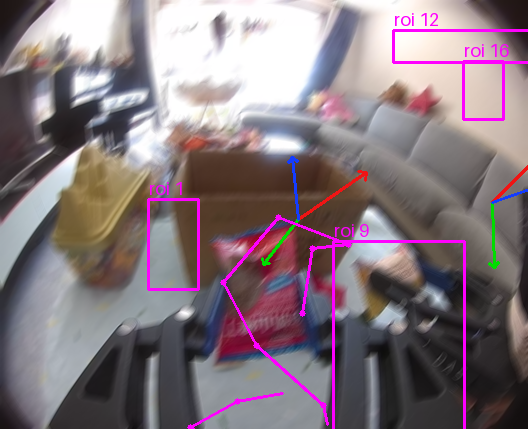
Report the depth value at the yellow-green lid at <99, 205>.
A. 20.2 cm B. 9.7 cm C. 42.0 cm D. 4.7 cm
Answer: A.
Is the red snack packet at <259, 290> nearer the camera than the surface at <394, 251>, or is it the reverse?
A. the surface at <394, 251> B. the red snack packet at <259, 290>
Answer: B.
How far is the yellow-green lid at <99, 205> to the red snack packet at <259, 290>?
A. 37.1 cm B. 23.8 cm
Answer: B.
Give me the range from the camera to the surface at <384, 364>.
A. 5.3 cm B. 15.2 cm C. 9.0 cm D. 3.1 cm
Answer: A.
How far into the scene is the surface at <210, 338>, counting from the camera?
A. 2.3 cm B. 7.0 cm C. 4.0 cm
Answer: B.
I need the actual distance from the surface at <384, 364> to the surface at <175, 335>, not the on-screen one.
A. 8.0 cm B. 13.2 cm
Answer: A.
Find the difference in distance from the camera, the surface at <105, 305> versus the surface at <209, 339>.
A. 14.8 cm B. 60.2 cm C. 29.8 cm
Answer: A.
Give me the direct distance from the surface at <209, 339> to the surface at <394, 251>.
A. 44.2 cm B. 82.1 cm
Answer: A.
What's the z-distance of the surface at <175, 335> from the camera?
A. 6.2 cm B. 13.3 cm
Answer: A.
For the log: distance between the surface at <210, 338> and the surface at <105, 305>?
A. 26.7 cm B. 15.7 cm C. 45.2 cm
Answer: A.
